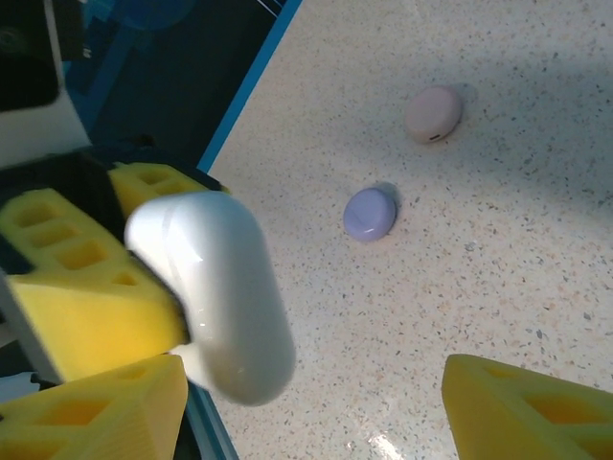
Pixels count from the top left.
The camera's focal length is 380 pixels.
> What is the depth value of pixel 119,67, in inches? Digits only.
22.2
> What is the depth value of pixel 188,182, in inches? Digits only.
5.2
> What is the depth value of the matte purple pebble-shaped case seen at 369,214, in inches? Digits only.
12.6
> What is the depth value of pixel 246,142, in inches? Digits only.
22.1
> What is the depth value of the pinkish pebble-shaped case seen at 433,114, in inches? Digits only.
12.1
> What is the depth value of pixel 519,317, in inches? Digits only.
9.2
